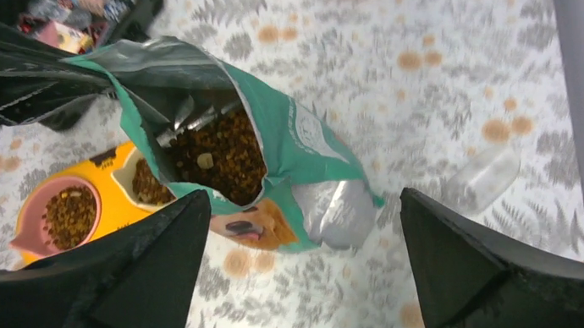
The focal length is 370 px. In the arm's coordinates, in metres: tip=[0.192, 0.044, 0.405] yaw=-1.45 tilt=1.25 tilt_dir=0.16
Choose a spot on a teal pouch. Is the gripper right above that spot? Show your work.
Teal pouch: at (311, 211)
Spot straight below the gripper: (342, 264)
Gap right in the picture ≈ -0.010 m
Gap up in the picture ≈ 0.015 m
Picture right, in the arm's axes = (cos(yaw), sin(yaw)) = (cos(-1.45), sin(-1.45)) = (0.121, -0.993)
Picture up, in the arm's axes = (-sin(yaw), cos(yaw)) = (0.993, 0.121)
Move = gap right * picture right + gap up * picture up = -0.010 * (0.121, -0.993) + 0.015 * (0.993, 0.121) = (0.014, 0.012) m
Goal = tip + move = (0.192, 0.044) + (0.014, 0.012) = (0.206, 0.056) m
Distance to move = sqrt(0.014^2 + 0.012^2) = 0.018 m
Lined up (within 0.02 m)? 0.018 < 0.02, so yes
